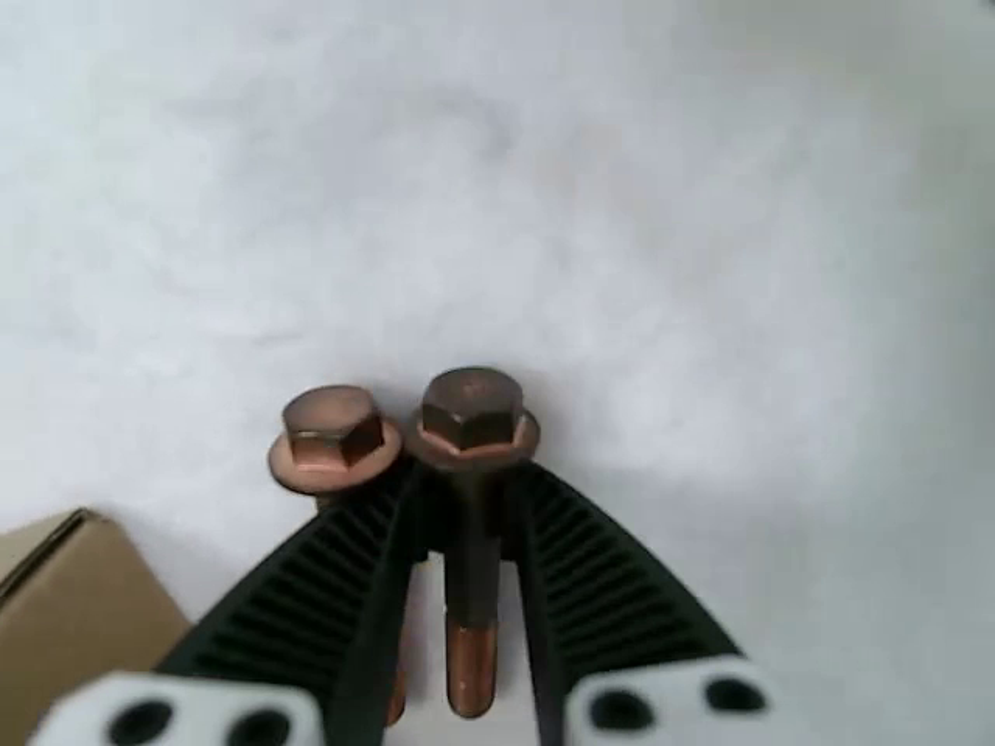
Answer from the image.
In the robot's view, is the copper hex-head bolt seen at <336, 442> wider than 0.008 m? Yes
As the frame is displayed, does the copper hex-head bolt sit down or up from the cardboard box seen at <87, 613>? Up
As the image shows it, is the copper hex-head bolt left or right of the cardboard box seen at <87, 613>? Right
